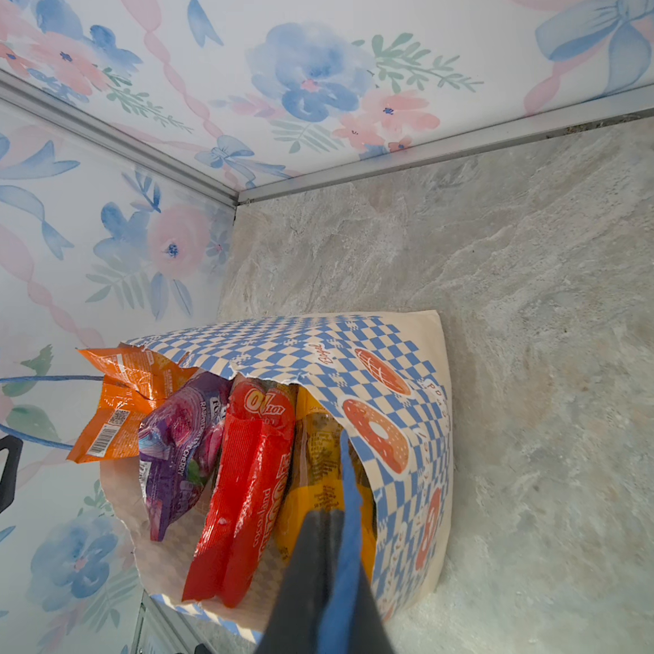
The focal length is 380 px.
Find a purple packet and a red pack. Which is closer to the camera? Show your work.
Purple packet: pixel (180, 433), depth ≈ 30.9 cm
Red pack: pixel (260, 421), depth ≈ 27.9 cm
Depths: 27.9 < 30.9
Closer: red pack
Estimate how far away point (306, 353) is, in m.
0.27
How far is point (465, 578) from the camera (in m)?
0.37
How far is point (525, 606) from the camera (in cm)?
33.5
